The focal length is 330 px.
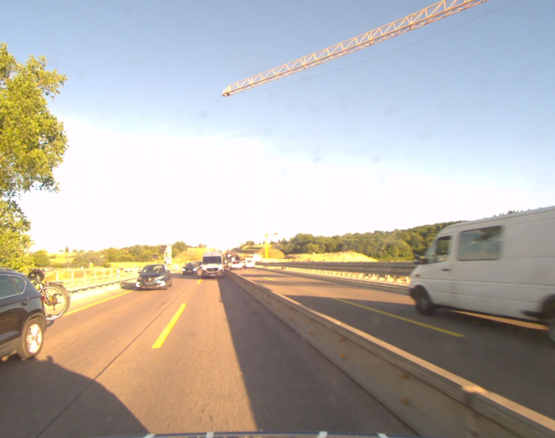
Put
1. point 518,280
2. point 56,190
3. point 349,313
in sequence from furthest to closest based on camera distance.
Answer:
1. point 56,190
2. point 349,313
3. point 518,280

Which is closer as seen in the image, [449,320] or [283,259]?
[449,320]

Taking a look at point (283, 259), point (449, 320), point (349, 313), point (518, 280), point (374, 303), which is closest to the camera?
point (518, 280)

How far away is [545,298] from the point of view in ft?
20.2

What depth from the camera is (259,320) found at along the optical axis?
8817 mm

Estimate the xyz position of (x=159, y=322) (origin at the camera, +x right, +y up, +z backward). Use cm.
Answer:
(-335, -287, -872)

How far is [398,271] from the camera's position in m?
19.4

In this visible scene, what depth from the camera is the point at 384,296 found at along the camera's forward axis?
1412cm

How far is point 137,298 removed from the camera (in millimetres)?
14838

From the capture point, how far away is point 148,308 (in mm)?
11464

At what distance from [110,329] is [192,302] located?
561cm

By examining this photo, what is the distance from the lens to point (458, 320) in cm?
780

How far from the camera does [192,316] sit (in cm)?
962

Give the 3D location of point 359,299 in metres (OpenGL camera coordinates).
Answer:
(2.93, -3.10, -13.32)

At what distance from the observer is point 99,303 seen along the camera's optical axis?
1305 centimetres

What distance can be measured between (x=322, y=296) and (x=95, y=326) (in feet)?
29.8

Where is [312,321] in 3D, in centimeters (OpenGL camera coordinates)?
(54, -176, -577)

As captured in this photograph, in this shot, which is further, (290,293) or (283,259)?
(283,259)

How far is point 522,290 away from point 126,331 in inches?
316

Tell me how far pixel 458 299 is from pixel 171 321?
23.0ft

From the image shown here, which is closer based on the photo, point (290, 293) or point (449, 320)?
point (449, 320)

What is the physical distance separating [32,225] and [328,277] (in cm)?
2840

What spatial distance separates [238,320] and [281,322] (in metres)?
1.45
